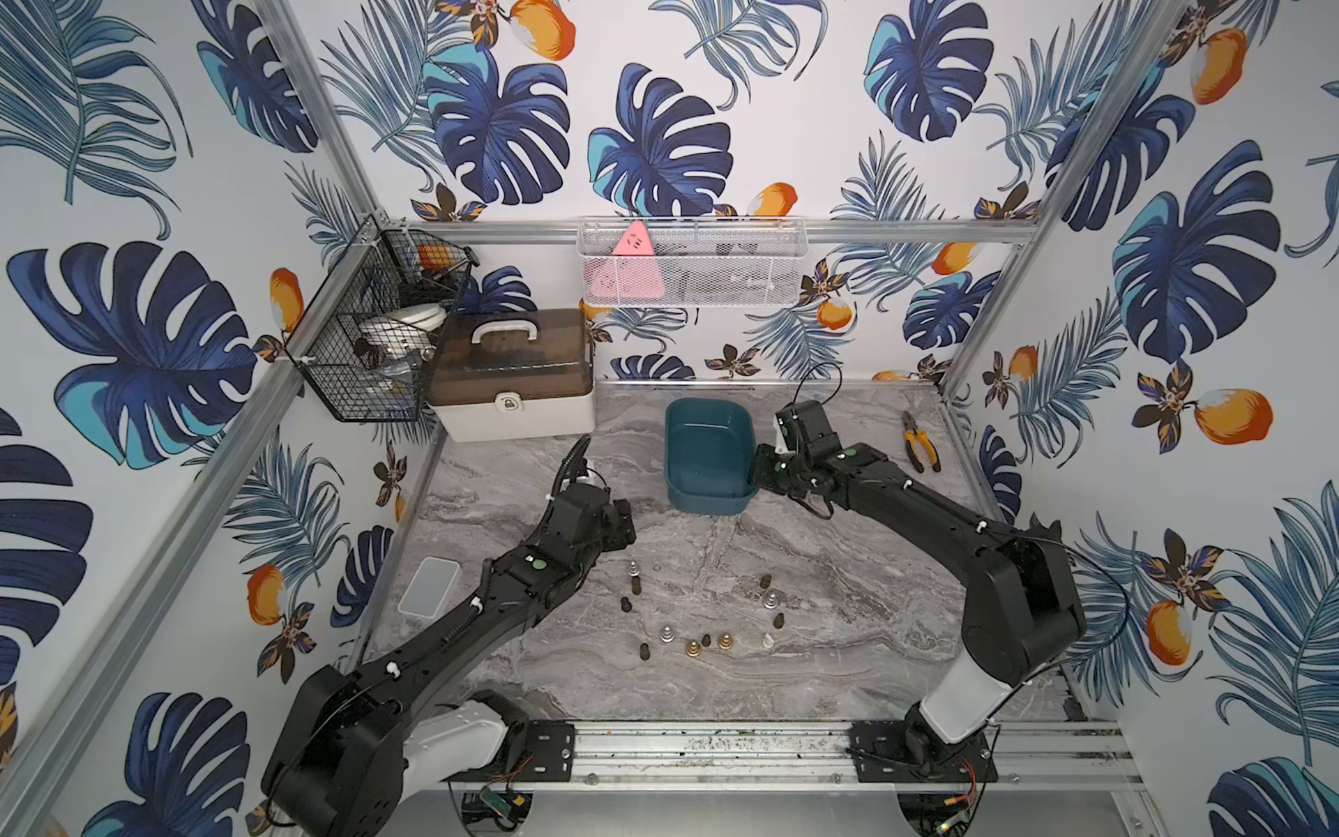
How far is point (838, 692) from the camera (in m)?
0.82
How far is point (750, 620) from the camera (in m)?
0.89
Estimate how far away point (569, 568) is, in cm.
63.6
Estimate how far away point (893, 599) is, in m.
0.91
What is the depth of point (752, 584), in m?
0.93
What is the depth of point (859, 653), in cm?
85.7
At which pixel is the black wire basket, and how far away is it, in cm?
(369, 333), 81.6 cm
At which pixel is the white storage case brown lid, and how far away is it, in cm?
(514, 374), 103.2 cm
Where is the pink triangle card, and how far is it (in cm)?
(638, 281), 90.0 cm
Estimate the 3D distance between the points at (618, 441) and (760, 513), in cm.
34.1
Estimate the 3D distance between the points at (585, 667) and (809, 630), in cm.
37.7
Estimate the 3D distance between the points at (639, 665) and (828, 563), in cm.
38.6
